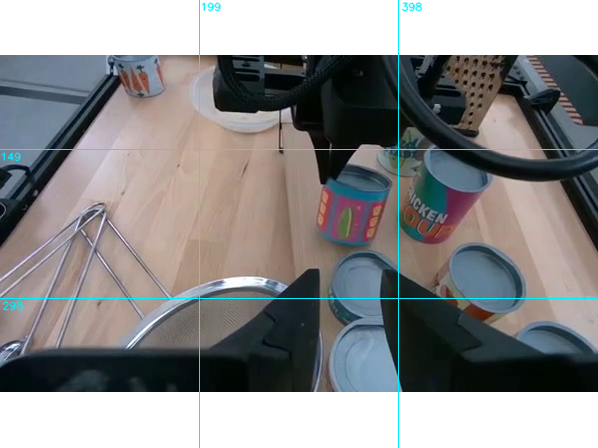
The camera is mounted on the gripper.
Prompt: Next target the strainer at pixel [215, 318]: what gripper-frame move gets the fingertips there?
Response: Approximately 108 mm to the left, 123 mm down and 162 mm forward.

